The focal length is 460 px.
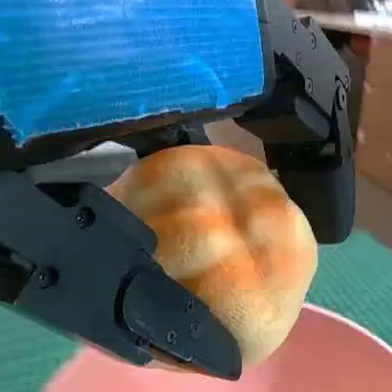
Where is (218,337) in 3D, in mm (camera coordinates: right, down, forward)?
(6, 36, 118)

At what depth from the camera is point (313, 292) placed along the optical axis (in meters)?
0.46

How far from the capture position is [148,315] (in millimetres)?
104

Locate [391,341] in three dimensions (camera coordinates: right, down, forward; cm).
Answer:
(17.4, 13.1, 39.1)

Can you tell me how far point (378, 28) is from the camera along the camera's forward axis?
2293 mm

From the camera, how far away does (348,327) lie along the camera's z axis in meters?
0.27

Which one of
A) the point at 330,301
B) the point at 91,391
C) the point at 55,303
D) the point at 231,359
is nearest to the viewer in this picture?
the point at 55,303

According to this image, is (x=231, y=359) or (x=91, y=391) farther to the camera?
(x=91, y=391)

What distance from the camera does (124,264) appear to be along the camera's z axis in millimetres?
101

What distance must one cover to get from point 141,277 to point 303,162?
0.08 meters

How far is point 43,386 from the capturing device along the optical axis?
1.191 feet

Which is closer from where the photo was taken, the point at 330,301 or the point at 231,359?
the point at 231,359

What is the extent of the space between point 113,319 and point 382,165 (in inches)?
95.37

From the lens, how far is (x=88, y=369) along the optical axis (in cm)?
26.0

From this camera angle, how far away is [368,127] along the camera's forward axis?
7.830 ft

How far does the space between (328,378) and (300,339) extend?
0.03 meters

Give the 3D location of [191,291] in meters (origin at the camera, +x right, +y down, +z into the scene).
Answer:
(-0.001, 0.023, 0.110)

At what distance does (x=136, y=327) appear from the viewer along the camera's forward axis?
0.10 m

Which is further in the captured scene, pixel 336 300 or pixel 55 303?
pixel 336 300

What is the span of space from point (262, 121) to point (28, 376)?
32.1cm

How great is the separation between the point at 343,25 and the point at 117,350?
113.29 inches

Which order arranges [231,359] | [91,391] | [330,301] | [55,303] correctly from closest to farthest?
[55,303] < [231,359] < [91,391] < [330,301]
